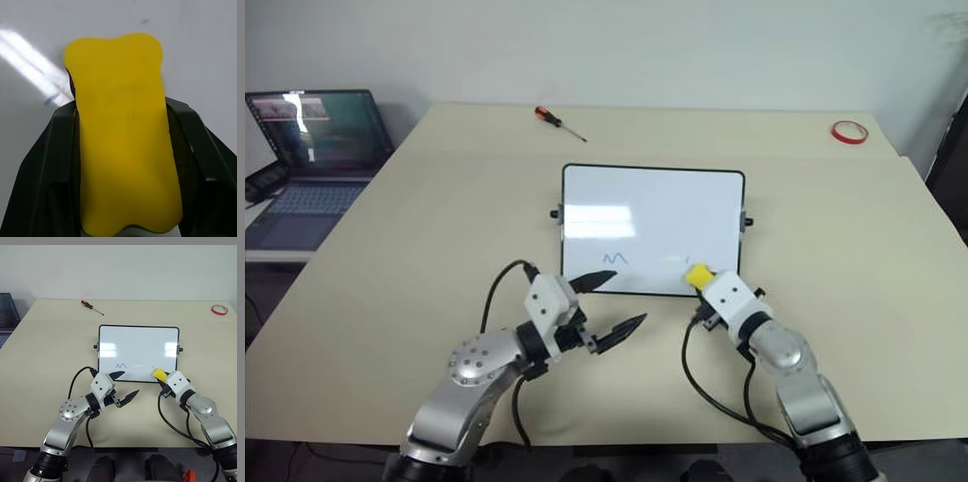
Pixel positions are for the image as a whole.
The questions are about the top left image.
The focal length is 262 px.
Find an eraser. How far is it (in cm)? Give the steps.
Position in the image: (123, 132)
Edges: (112, 38), (133, 225)
Size in pixels = √((133 - 112)² + (225 - 38)²) = 188 px
Physical size ≈ 6.3 cm
Depth = focal length · physical size / size in pixels = 262 · 6.3 / 188 = 8.8 cm
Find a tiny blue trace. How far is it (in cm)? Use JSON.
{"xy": [51, 100], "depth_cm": 12.2}
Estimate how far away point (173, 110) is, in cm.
8.3
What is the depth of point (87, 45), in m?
0.099
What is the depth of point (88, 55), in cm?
9.7
